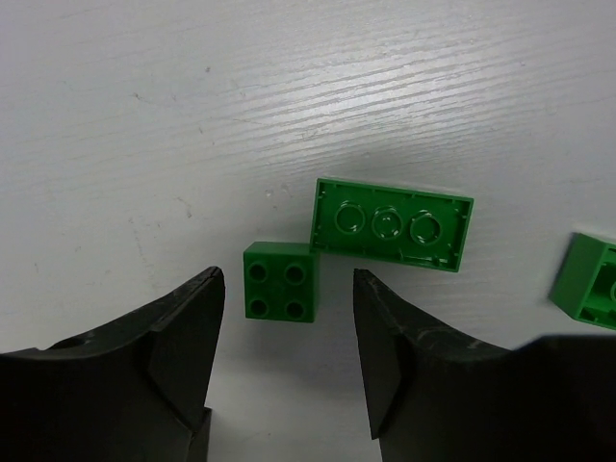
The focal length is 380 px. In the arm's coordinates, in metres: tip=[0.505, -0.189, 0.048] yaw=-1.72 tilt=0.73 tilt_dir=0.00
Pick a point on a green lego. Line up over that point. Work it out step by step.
Green lego: pixel (281, 269)
Spot straight below the gripper: (291, 269)
Gap right in the image ≈ -0.005 m
Gap up in the image ≈ -0.001 m
Image right, in the arm's axes = (cos(yaw), sin(yaw)) = (cos(-1.72), sin(-1.72)) = (-0.149, -0.989)
Image up, in the arm's axes = (-sin(yaw), cos(yaw)) = (0.989, -0.149)
Move = gap right × image right + gap up × image up = -0.005 × (-0.149, -0.989) + (-0.001) × (0.989, -0.149) = (0.000, 0.005) m
New position = tip + move = (0.505, -0.189) + (0.000, 0.005) = (0.505, -0.184) m
Distance to move = √(0.000² + 0.005²) = 0.005 m
Lined up to begin with (within 0.02 m)? 0.005 < 0.02, so yes
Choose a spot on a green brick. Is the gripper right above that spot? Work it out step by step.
Green brick: pixel (407, 226)
Spot straight below the gripper: (291, 269)
Gap right in the image ≈ 0.048 m
Gap up in the image ≈ 0.017 m
Image right, in the arm's axes = (cos(yaw), sin(yaw)) = (cos(-1.72), sin(-1.72)) = (-0.149, -0.989)
Image up, in the arm's axes = (-sin(yaw), cos(yaw)) = (0.989, -0.149)
Move = gap right × image right + gap up × image up = 0.048 × (-0.149, -0.989) + 0.017 × (0.989, -0.149) = (0.010, -0.050) m
New position = tip + move = (0.505, -0.189) + (0.010, -0.050) = (0.515, -0.239) m
Distance to move = √(0.010² + (-0.050)²) = 0.051 m
Lined up (within 0.02 m)? 0.051 ≥ 0.02, so no
